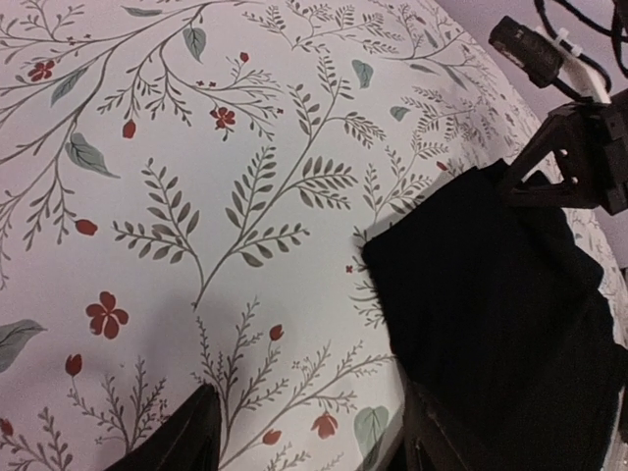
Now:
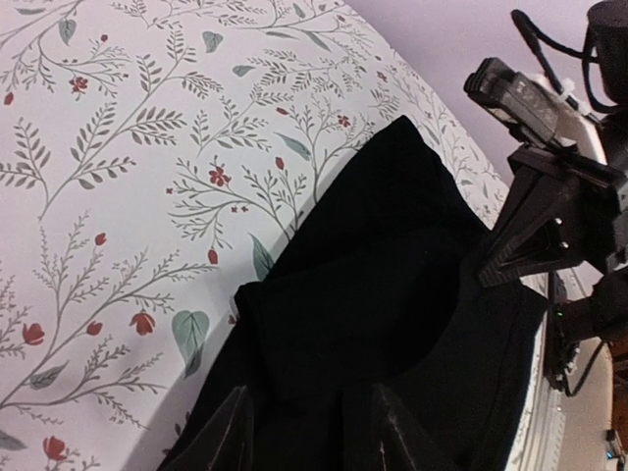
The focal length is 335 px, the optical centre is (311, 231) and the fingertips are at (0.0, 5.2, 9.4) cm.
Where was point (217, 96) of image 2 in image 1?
[382, 146]
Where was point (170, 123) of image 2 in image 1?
[340, 179]
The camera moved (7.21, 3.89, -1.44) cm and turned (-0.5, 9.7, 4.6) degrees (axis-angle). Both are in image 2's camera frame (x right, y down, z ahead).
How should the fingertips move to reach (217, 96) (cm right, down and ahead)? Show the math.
Match in image 1: (382, 146)
Lens distortion: too large to triangulate
Depth by eye ≈ 21.8 cm
Right of the camera ≈ -6.6 cm
Down from the camera ≈ -9.5 cm
Offset = (right, down, depth) - fingertips = (-6.6, -9.5, 21.8) - (0.0, 5.2, 9.4) = (-6.6, -14.7, 12.4) cm
Between the fingers? no
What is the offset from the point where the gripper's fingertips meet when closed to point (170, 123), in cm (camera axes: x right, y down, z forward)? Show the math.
Match in image 1: (340, 179)
Lens distortion: too large to triangulate
Depth by eye ≈ 19.0 cm
Right of the camera ≈ -8.8 cm
Down from the camera ≈ -6.8 cm
Offset = (right, down, depth) - fingertips = (-8.8, -6.8, 19.0) - (0.0, 5.2, 9.4) = (-8.8, -12.0, 9.6) cm
Between the fingers? no
